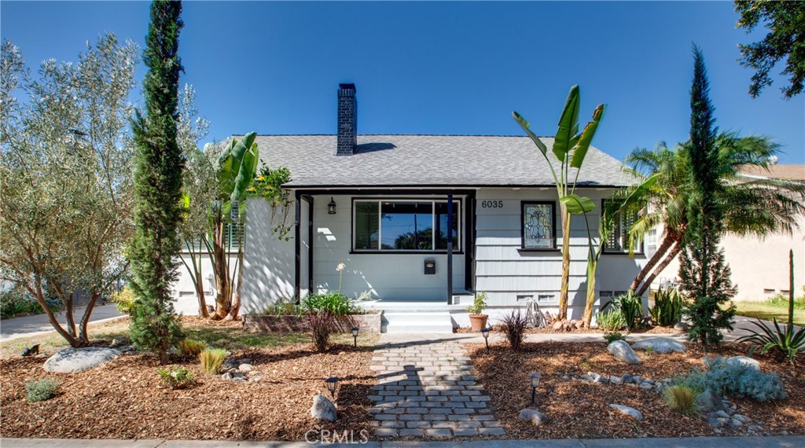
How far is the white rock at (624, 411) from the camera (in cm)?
393.4
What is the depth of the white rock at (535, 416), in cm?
384.0
